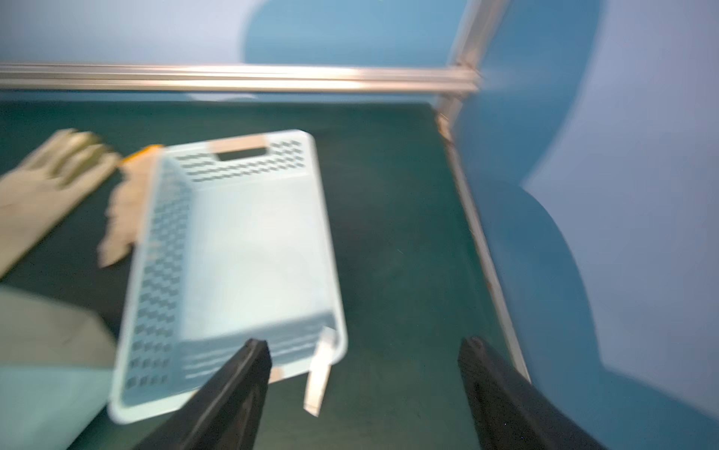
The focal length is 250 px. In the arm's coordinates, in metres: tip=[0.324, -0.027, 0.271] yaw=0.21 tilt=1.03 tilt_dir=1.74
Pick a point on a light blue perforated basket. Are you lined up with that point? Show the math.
Light blue perforated basket: at (233, 275)
Spot straight below the gripper: (346, 373)
Error right in the image ≈ -0.166 m
Error up in the image ≈ 0.109 m
Image right, in the arm's axes = (cos(yaw), sin(yaw)) = (cos(0.21), sin(0.21)) = (0.978, 0.208)
Image up, in the arm's axes = (-sin(yaw), cos(yaw)) = (-0.208, 0.978)
Move = error right × image right + error up × image up = -0.166 × (0.978, 0.208) + 0.109 × (-0.208, 0.978) = (-0.185, 0.072) m
New position = tip + move = (0.324, -0.027) + (-0.185, 0.072) = (0.139, 0.045) m
Length of the move = √((-0.185)² + 0.072²) = 0.199 m
Lined up (within 0.02 m)? 0.199 ≥ 0.02, so no
